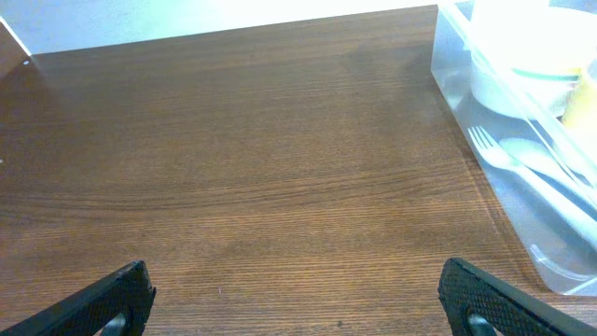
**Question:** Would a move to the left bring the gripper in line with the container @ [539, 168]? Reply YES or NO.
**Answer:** NO

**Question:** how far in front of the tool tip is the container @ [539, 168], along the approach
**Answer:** Roughly 0.103 metres.

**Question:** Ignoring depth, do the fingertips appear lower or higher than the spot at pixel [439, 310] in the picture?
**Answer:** Higher.

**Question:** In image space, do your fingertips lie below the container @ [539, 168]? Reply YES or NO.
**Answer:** YES.

